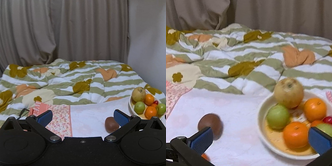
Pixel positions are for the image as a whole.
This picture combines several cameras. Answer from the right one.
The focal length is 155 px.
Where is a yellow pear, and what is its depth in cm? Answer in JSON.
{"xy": [288, 93], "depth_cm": 33.3}
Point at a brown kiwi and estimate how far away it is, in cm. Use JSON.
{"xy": [211, 122], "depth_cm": 32.5}
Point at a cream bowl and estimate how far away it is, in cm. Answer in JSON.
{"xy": [263, 130], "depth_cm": 33.4}
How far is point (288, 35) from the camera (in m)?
1.201
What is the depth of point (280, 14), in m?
1.273
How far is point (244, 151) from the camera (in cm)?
31.1
